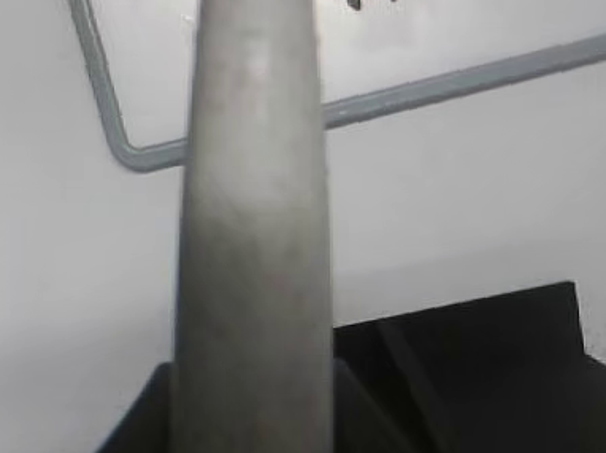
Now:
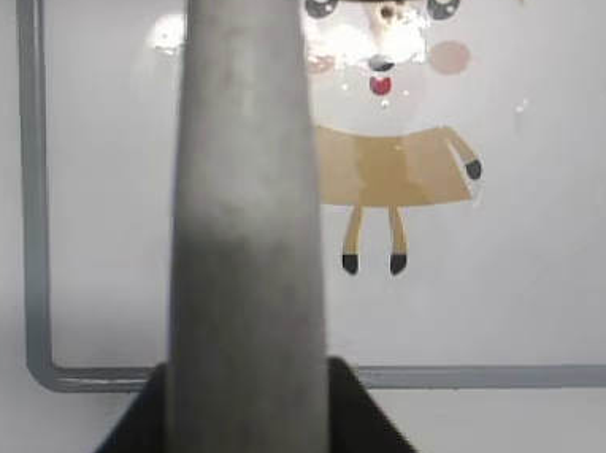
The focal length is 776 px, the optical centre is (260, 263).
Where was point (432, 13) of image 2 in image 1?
out of view
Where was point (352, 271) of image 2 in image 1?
[357, 6]
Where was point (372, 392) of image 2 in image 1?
[395, 113]
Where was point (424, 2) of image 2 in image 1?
out of view
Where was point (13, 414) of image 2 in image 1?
[104, 195]
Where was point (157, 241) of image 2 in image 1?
[190, 17]
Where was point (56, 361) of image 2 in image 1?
[129, 139]
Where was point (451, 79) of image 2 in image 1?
out of view
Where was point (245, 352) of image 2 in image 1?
moved
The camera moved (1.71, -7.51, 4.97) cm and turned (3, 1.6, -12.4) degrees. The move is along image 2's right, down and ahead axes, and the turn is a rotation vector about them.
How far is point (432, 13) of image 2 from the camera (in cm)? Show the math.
Same point in image 1: out of view, so can't triangulate
Depth ≈ 24.4 cm
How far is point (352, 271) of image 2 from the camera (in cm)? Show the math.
Same point in image 1: (357, 6)
Lens distortion: small
With the camera's turn undone = (357, 6) rotated by (-3, -1.6, 12.4) degrees = (381, 75)
Disparity in y = 75 − 271 = -196 px
Pixels from centre = 75 − 263 = -188 px
Depth = (focal length × move down − pixels from centre × move ahead) / disparity = (776 × (-7.51) − (-188) × 4.97) / (-196) = (-5827.76 − (-934.36)) / (-196) = -4893.4 / (-196) = 25.0 cm
